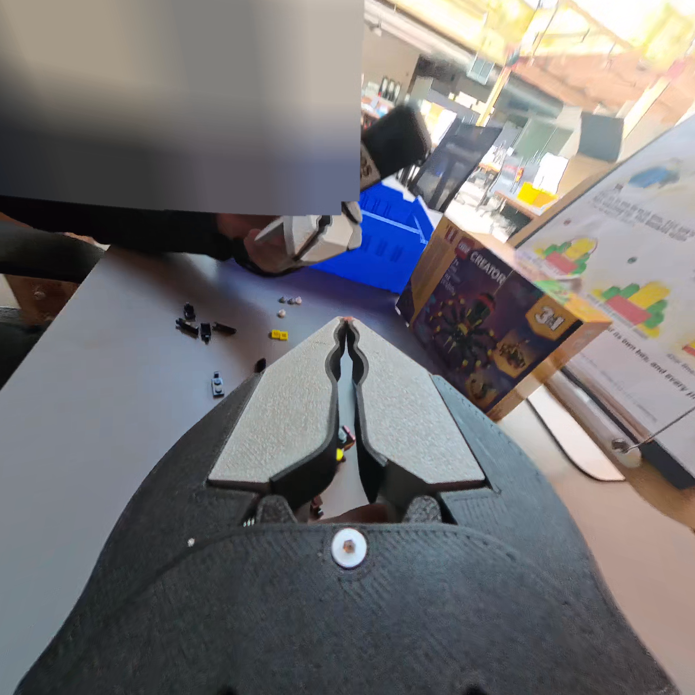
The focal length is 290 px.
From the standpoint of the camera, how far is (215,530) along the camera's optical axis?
2.18 inches

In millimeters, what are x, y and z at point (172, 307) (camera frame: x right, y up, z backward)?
(-175, 40, -290)

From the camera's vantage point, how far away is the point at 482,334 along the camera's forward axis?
11.76 inches

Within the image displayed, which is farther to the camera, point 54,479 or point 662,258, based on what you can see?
point 662,258

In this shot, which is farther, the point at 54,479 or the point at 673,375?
the point at 673,375

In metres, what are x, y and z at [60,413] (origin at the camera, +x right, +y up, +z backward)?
(-0.188, -0.043, -0.191)

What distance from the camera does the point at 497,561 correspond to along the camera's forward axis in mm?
48

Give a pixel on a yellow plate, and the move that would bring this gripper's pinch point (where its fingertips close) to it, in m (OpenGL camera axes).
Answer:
[282,334], offset (-0.068, 0.000, -0.155)

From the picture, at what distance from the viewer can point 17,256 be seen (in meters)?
0.341

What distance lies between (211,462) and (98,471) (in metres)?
0.166

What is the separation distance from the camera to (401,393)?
0.089 meters

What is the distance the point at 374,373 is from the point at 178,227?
313 mm

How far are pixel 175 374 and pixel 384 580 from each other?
0.242 m

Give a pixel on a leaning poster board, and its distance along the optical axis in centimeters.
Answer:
(620, 300), 28.7 centimeters

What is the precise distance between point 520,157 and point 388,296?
603.8 centimetres

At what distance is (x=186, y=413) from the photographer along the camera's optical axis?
0.217m

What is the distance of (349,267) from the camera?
0.432 m

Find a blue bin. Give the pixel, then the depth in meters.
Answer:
[383,241], 0.396 meters

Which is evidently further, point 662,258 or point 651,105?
point 651,105

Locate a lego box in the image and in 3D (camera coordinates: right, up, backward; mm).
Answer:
[489, 324], at (142, 23, -291)

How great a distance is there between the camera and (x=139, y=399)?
0.214 metres
